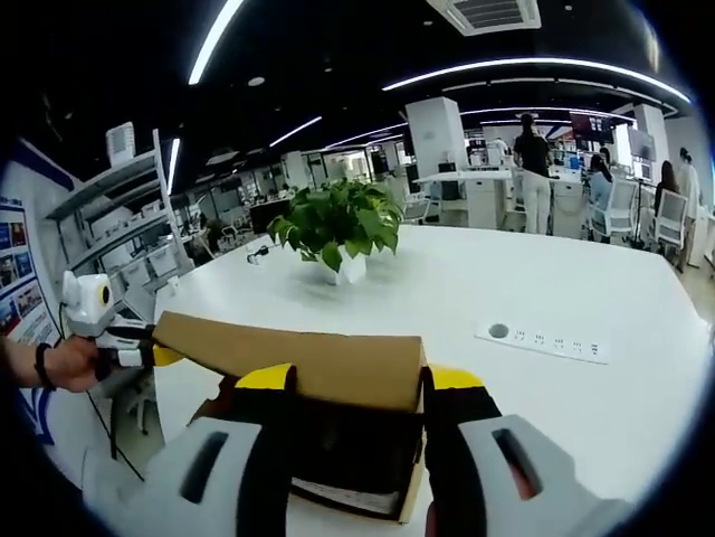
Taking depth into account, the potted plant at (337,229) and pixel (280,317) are 277 mm apart.
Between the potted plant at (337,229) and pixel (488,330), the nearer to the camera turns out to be pixel (488,330).
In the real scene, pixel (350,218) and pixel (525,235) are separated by 661 mm, point to point.
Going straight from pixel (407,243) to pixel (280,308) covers 521 mm.
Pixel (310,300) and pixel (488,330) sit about 467 mm from each other.
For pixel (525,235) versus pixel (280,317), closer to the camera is pixel (280,317).
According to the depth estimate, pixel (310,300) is 652 mm from the camera.
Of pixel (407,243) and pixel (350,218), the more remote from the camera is pixel (407,243).
